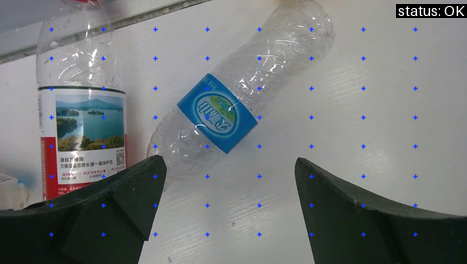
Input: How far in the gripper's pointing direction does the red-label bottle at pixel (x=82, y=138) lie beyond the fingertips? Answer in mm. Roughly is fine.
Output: Still 29 mm.
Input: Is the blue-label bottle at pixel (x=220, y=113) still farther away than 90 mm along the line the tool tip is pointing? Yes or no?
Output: No.
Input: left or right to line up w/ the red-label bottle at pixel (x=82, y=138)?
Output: From what I can see, left.
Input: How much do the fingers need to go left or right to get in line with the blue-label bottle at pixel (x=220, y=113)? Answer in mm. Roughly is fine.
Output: Should be 9 mm left.
